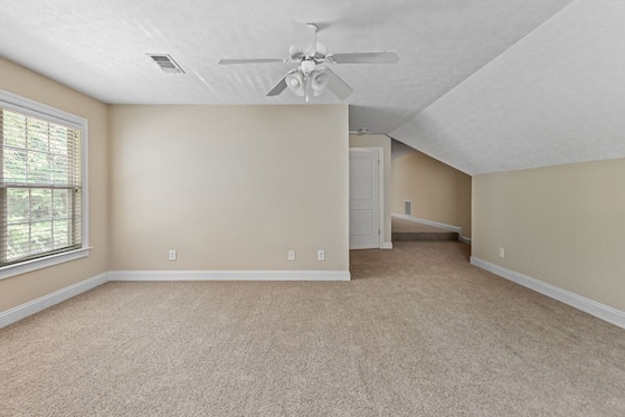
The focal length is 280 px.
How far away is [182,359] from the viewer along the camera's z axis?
2137mm

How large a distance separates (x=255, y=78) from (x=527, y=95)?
8.73ft

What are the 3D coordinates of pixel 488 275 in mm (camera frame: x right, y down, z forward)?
(2542, 960, 4098)

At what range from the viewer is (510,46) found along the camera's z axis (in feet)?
7.35

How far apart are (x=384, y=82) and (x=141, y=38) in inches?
90.2

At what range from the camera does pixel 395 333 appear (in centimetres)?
248

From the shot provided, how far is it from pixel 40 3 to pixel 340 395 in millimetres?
3123

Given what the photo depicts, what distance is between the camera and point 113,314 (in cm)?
289

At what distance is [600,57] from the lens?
1887mm

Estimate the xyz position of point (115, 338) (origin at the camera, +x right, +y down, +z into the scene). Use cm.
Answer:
(-166, 109, 244)

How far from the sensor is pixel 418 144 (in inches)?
209

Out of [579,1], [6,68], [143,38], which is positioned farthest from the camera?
[6,68]

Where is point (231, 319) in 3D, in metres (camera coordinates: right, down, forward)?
(-0.78, 1.07, 2.79)

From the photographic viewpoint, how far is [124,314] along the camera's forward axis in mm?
2892

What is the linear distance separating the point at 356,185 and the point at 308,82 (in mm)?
3879

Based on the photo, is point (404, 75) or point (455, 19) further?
point (404, 75)

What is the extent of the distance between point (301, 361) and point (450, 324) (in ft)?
4.77

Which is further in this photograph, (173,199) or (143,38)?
(173,199)

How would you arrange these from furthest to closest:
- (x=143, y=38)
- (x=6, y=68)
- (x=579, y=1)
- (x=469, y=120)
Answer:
(x=469, y=120) > (x=6, y=68) > (x=143, y=38) > (x=579, y=1)

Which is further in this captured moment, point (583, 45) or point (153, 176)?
point (153, 176)

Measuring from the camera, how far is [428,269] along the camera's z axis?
4.40 meters

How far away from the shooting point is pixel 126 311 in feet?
9.75

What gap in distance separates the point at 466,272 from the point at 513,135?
2.09 meters
